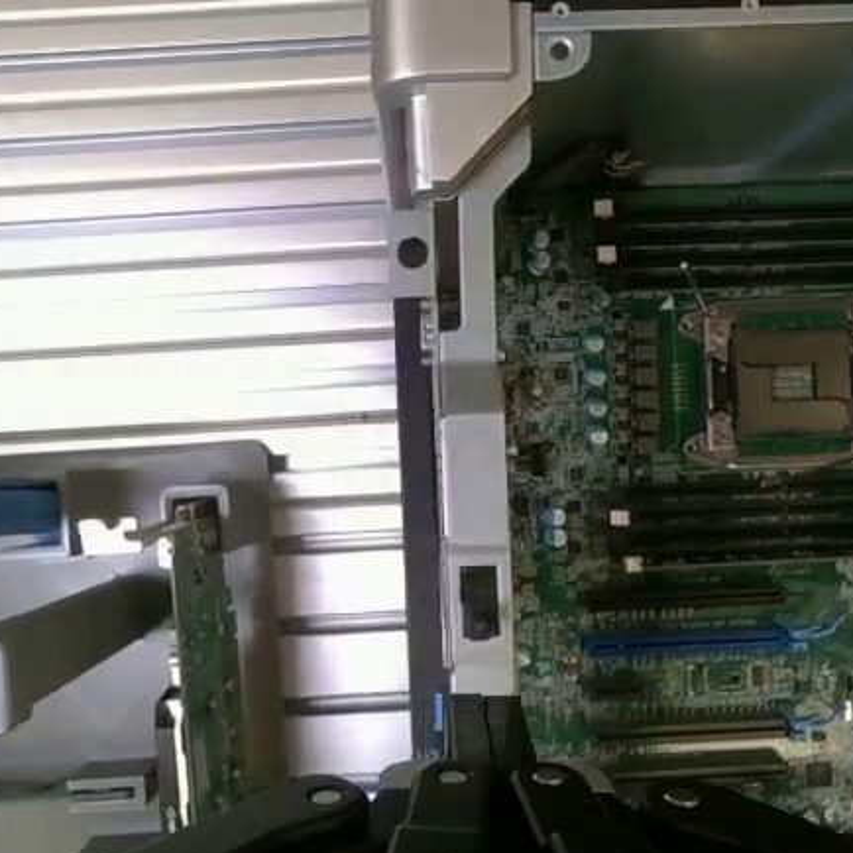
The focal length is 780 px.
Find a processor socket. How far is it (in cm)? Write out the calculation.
Location: (795, 368)
Opposite edges: (788, 301), (788, 466)
Apparent size = 466 - 301 = 165 px
Actual size ≈ 7.5 cm
Depth = focal length * actual size / apparent size = 780 * 7.5 / 165 = 35.5 cm
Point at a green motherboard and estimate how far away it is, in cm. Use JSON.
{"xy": [783, 453], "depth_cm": 35.0}
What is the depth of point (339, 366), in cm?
37.0
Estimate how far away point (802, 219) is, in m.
0.348
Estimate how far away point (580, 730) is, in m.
0.354
